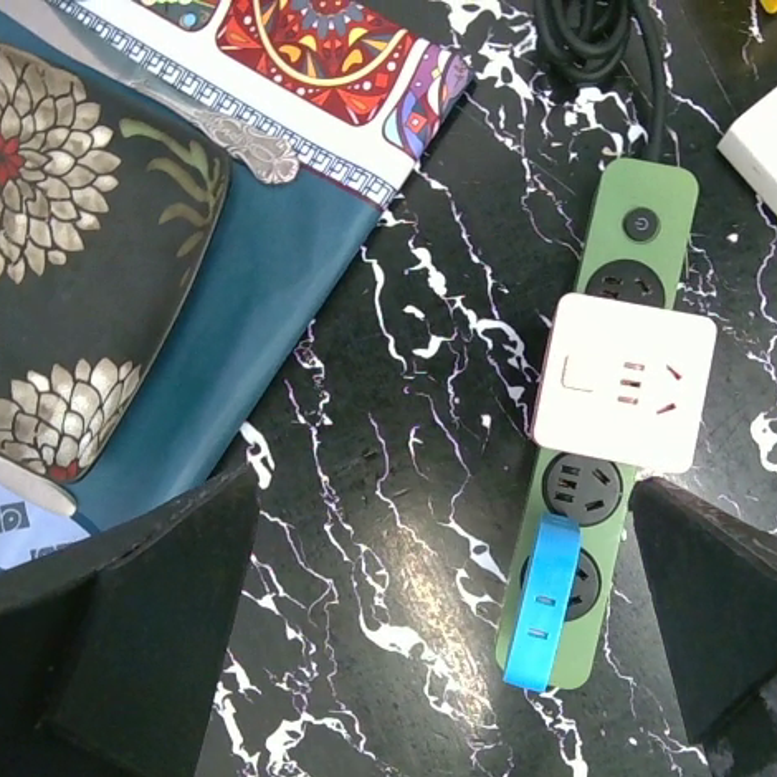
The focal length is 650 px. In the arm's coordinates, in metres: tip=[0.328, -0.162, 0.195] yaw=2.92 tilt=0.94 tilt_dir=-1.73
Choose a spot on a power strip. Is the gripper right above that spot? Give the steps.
Power strip: pixel (653, 217)
Where the gripper would land: (485, 465)
Offset right in the picture ≈ 0.079 m
Offset up in the picture ≈ 0.116 m
Picture right, in the arm's axes = (cos(yaw), sin(yaw)) = (cos(2.92), sin(2.92)) = (-0.976, 0.220)
Picture up, in the arm's axes = (-sin(yaw), cos(yaw)) = (-0.220, -0.976)
Move = offset right × picture right + offset up × picture up = 0.079 × (-0.976, 0.220) + 0.116 × (-0.220, -0.976) = (-0.103, -0.096) m
Target = tip + move = (0.328, -0.162) + (-0.103, -0.096) = (0.225, -0.258) m
Length of the move = √((-0.103)² + (-0.096)²) = 0.141 m
Lined up (within 0.02 m)? 0.141 ≥ 0.02, so no
